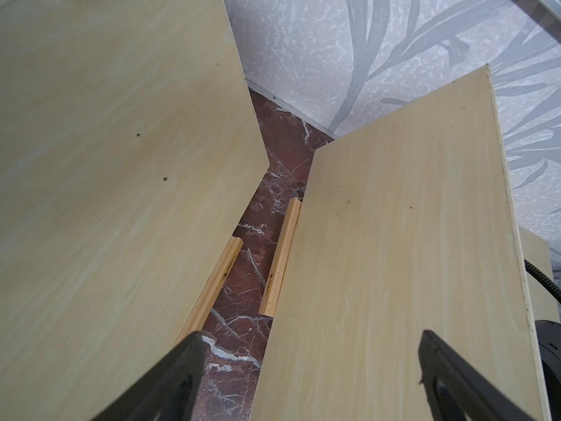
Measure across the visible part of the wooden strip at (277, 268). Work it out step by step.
Actual span ≈ 19.4 cm
Opposite edges: (265, 315), (297, 198)
Apparent span = sqrt((297 - 265)^2 + (315 - 198)^2) = 121 px
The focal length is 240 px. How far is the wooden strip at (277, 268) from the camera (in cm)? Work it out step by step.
Distance from the camera = focal length * actual span / apparent span = 240 * 19.4 / 121 = 38.5 cm
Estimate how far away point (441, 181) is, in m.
0.25
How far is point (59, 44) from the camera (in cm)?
13.5
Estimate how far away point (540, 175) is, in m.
0.52
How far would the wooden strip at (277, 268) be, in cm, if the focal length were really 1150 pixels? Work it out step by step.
Distance from the camera = focal length * actual span / apparent span = 1150 * 19.4 / 121 = 184.4 cm
